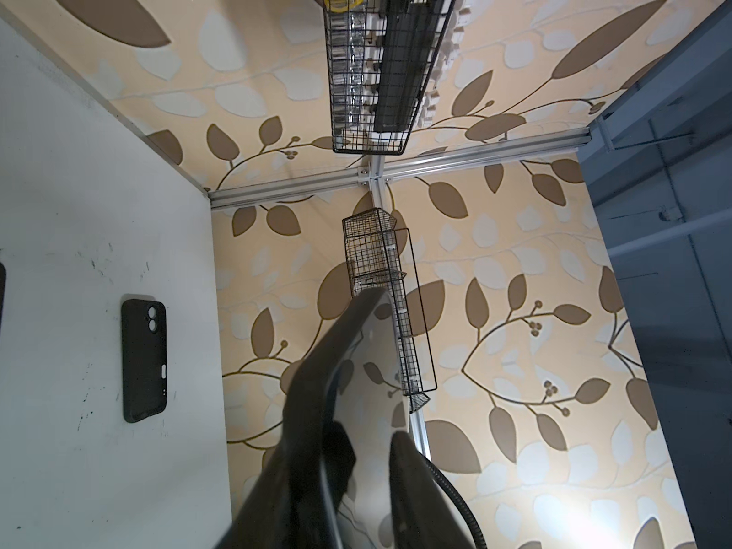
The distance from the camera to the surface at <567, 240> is 30.8 inches.
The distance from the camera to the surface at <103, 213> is 14.9 inches.
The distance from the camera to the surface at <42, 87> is 12.5 inches.
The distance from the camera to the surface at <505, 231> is 30.7 inches.
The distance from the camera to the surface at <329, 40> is 9.5 inches.
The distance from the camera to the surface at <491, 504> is 26.4 inches.
